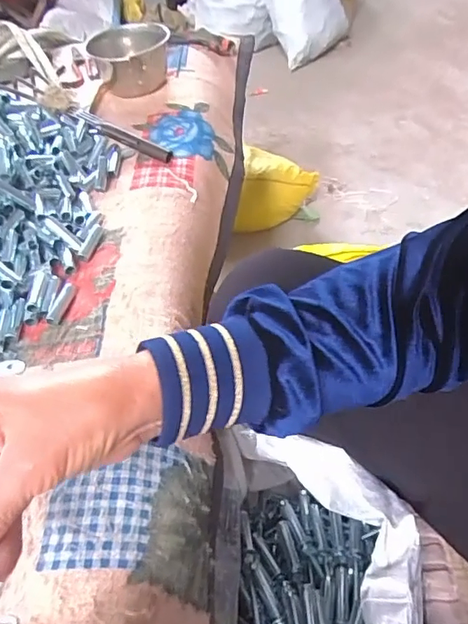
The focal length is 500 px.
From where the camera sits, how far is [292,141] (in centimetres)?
164.7

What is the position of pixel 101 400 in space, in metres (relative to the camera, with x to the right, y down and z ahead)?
(-0.064, 0.043, 0.244)

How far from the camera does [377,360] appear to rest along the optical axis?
0.311 meters

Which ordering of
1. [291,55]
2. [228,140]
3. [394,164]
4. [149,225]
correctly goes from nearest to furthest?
1. [149,225]
2. [228,140]
3. [394,164]
4. [291,55]

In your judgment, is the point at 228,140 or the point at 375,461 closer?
the point at 375,461

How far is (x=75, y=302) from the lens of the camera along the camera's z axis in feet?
1.490

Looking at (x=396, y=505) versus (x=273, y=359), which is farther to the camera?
(x=396, y=505)

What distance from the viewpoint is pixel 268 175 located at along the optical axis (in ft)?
4.100

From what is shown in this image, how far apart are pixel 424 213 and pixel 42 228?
3.576 feet

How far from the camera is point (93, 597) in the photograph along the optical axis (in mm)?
281

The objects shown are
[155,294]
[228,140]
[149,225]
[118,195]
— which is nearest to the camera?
[155,294]

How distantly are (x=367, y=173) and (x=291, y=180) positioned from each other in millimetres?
351

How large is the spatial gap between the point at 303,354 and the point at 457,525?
0.826ft

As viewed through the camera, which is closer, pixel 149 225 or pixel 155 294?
pixel 155 294

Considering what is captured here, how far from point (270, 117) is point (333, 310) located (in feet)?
5.365

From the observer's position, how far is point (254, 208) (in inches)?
50.79

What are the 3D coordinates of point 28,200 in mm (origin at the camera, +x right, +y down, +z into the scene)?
(-208, -112, 507)

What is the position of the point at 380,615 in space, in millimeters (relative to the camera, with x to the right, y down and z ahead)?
(103, 213, 351)

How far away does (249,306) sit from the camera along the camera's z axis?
0.957ft

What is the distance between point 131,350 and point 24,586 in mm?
176

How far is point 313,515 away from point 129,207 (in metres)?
0.379

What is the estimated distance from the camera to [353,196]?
140.0 centimetres

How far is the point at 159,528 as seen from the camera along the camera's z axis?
315mm
